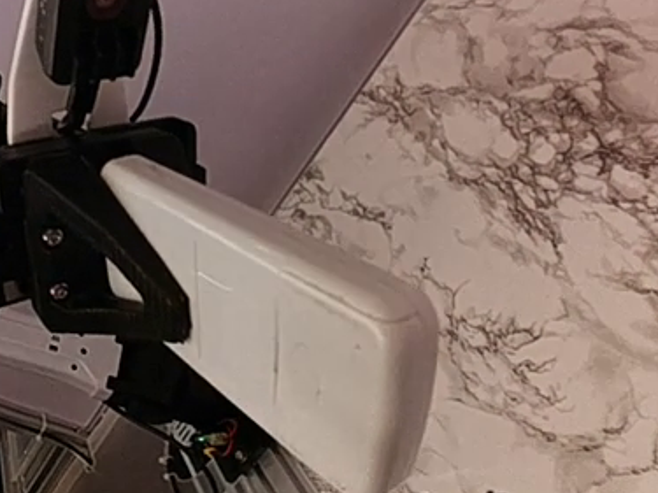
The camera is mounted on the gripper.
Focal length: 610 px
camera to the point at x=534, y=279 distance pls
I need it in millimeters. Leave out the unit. 474
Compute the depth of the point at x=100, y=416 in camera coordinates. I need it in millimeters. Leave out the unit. 827
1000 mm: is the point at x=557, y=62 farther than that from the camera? No
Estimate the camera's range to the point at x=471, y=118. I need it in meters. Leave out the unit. 0.597
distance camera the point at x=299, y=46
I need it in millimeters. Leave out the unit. 759
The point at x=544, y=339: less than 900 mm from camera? Yes
